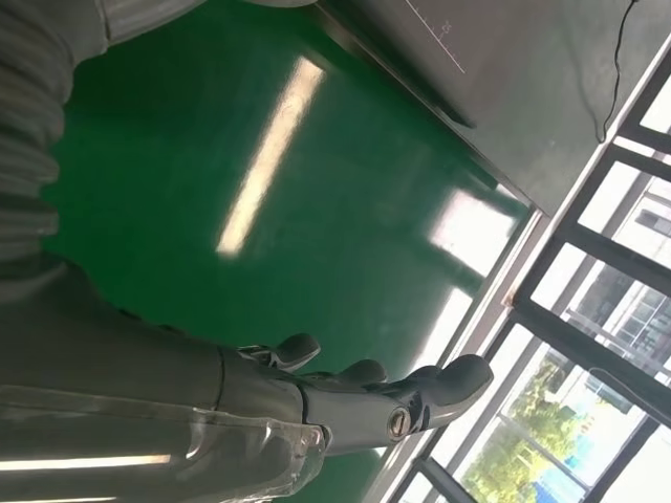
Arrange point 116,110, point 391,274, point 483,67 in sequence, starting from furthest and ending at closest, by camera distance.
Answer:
1. point 391,274
2. point 483,67
3. point 116,110

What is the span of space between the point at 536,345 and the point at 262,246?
2.419 m

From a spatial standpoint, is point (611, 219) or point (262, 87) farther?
point (611, 219)

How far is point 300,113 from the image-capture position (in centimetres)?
28.5

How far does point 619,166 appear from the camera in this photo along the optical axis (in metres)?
2.307

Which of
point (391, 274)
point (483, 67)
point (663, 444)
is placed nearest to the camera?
point (483, 67)

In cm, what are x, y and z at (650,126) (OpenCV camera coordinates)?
(163.9, -65.2, 222.6)

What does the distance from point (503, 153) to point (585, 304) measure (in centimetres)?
221.6

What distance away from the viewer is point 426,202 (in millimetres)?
412

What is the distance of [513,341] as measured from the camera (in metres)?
2.453

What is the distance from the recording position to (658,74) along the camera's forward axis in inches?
85.97

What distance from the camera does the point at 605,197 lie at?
91.28 inches

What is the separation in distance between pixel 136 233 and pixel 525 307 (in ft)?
8.264

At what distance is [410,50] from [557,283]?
8.035ft

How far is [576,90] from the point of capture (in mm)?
475

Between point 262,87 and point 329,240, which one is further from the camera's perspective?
point 329,240

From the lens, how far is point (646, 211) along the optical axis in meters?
2.208

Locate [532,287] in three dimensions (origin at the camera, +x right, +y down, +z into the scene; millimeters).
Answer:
(1110, 204, 2463)

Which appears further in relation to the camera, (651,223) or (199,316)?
(651,223)

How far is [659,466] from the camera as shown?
194.5cm

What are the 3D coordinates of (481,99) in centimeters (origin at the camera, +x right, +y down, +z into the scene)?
(10.7, -11.1, 32.4)

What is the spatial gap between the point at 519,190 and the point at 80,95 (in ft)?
1.465

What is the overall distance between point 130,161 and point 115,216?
1.19 inches
